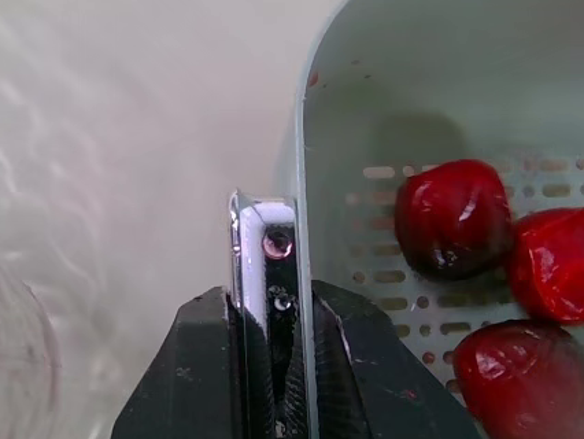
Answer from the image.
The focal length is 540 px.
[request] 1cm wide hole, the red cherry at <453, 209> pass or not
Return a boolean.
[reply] False
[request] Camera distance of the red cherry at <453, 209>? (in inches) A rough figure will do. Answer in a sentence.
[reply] The camera sees the red cherry at <453, 209> at a depth of 5in.
